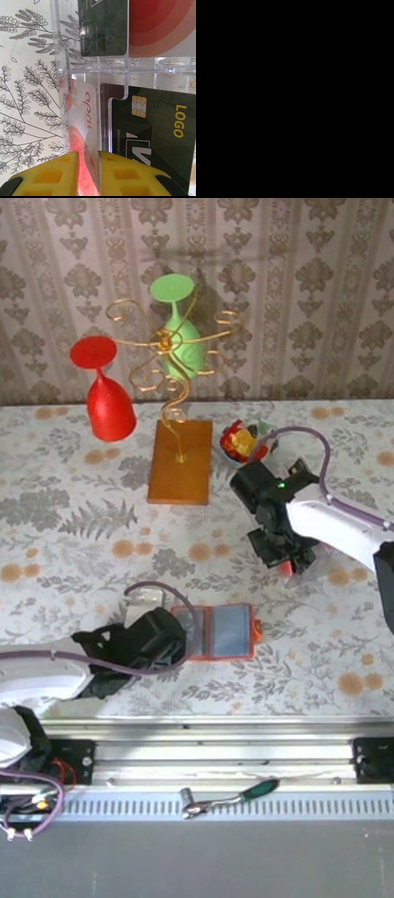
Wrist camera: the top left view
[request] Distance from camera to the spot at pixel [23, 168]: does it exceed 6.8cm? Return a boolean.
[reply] True
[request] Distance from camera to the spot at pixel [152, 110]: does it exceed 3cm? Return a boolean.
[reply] True
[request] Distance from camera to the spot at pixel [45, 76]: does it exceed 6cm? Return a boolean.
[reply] True
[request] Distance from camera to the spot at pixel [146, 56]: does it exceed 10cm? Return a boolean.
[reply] False
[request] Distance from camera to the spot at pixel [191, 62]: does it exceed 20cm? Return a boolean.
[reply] False
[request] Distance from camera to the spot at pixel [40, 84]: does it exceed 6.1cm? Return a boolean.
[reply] True
